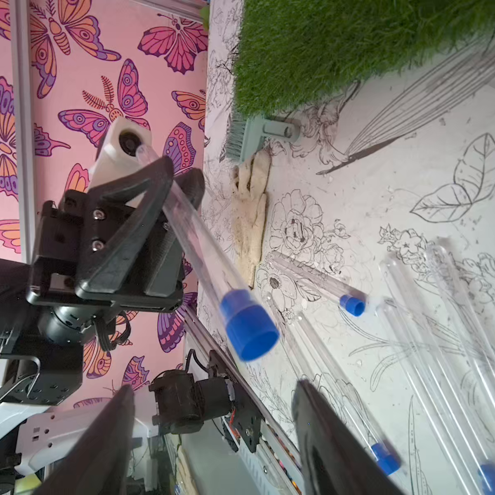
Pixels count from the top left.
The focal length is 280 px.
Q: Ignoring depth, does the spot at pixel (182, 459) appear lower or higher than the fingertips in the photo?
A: lower
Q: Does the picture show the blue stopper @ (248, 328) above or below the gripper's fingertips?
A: above
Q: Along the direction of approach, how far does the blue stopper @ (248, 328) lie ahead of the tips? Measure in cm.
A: 0.5 cm
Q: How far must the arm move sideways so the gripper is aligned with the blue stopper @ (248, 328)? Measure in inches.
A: 0.4 in right
